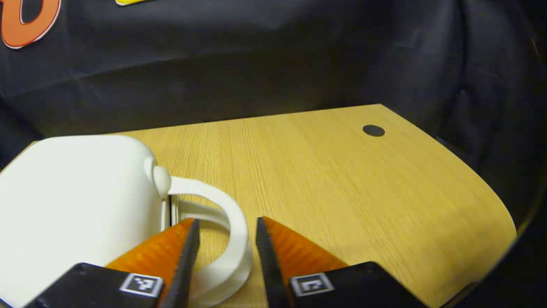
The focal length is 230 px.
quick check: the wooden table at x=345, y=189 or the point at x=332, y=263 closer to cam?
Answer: The point at x=332, y=263.
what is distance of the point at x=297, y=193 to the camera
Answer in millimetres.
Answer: Approximately 301 mm.
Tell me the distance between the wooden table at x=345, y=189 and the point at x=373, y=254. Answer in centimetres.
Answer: Approximately 12.1 cm.
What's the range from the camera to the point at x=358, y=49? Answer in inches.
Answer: Approximately 18.0 in.
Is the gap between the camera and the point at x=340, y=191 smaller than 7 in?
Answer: No.
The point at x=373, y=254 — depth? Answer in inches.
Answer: Approximately 8.3 in.
